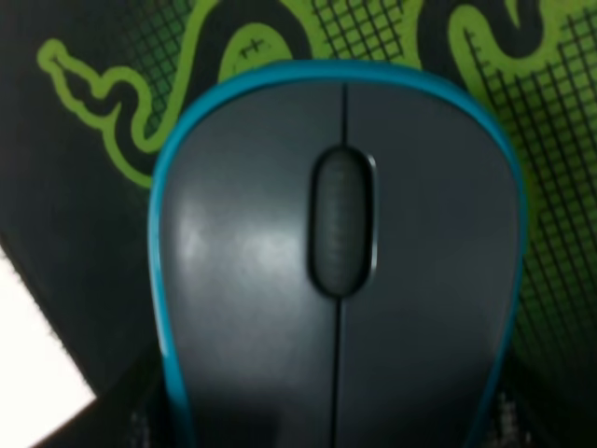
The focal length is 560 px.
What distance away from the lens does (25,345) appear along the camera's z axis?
195 millimetres

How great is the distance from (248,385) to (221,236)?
2.4cm

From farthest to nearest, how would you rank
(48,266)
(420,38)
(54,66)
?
(48,266), (54,66), (420,38)

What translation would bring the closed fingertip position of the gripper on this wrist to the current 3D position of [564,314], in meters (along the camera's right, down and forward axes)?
(0.067, -0.008, 0.032)

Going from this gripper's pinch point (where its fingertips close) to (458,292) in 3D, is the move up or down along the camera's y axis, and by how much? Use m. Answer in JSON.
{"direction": "up", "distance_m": 0.020}

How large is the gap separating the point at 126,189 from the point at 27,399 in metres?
0.095

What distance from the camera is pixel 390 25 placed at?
0.135 m

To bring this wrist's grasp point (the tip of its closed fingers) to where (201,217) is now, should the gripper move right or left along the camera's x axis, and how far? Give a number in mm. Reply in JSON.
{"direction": "left", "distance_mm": 20}

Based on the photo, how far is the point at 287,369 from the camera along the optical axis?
0.089 m

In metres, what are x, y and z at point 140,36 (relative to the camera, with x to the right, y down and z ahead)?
(-0.041, -0.050, 0.148)

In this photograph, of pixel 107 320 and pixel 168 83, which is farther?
pixel 107 320

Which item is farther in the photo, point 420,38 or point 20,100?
point 20,100

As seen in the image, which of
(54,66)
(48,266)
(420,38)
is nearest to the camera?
(420,38)

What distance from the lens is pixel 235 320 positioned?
89 mm

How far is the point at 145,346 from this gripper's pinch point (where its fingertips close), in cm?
8.2

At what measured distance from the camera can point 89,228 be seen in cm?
17.2

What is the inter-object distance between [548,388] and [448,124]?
45mm

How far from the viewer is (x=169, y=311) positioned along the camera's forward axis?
0.296 feet

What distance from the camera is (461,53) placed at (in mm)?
134

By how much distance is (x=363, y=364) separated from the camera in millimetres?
89

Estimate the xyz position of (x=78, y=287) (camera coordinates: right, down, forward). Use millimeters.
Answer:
(-69, 19, 180)

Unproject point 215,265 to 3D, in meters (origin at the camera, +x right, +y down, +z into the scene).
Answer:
(-0.013, 0.006, 0.088)

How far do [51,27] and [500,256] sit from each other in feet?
0.429

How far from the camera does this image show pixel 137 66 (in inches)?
5.95

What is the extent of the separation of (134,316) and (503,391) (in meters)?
0.121

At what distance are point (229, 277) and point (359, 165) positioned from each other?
27 millimetres
